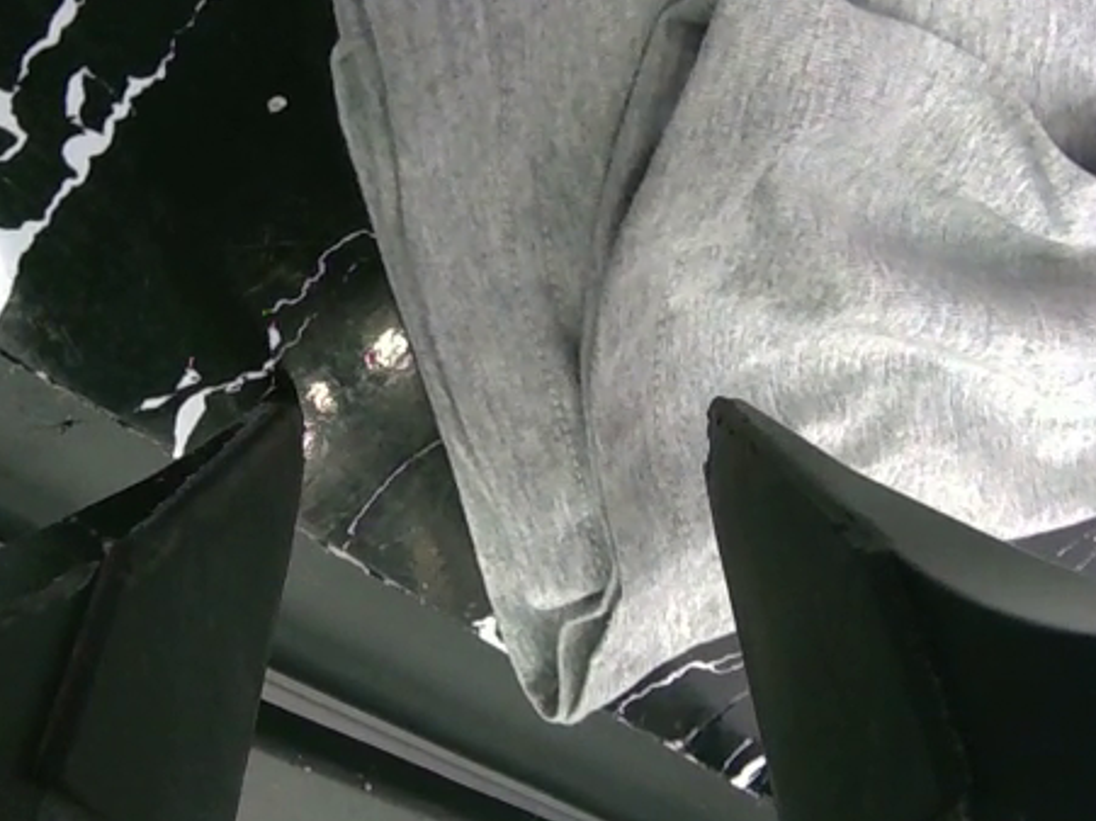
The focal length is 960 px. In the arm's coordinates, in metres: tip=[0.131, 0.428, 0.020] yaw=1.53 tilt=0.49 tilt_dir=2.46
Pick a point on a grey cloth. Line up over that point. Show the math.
Grey cloth: at (839, 108)
Where the gripper would land: (484, 404)
Gap right in the picture ≈ 0.049 m
Gap up in the picture ≈ 0.048 m
Picture right, in the arm's axes = (cos(yaw), sin(yaw)) = (cos(1.53), sin(1.53)) = (0.041, 0.999)
Picture up, in the arm's axes = (-sin(yaw), cos(yaw)) = (-0.999, 0.041)
Move = gap right × picture right + gap up × picture up = 0.049 × (0.041, 0.999) + 0.048 × (-0.999, 0.041) = (-0.046, 0.051) m
New position = tip + move = (0.131, 0.428) + (-0.046, 0.051) = (0.085, 0.479) m
Length of the move = √((-0.046)² + 0.051²) = 0.069 m
Lined up already (within 0.02 m)? 0.069 ≥ 0.02, so no
